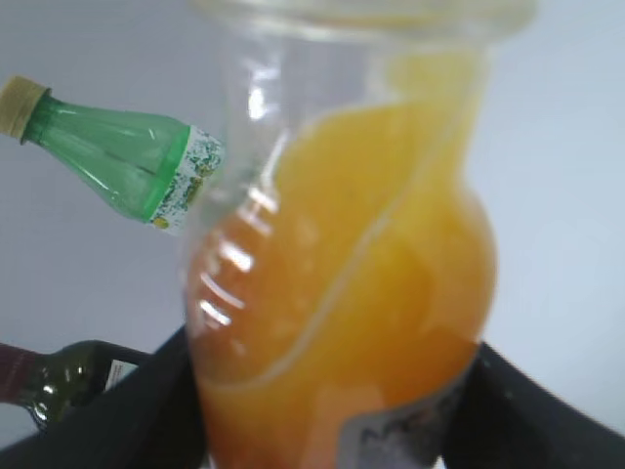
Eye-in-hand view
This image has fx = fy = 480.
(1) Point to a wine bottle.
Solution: 68,377
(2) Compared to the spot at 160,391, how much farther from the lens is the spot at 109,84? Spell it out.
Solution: twenty-eight centimetres
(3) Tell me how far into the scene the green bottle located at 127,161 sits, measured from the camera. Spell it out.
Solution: twenty-five centimetres
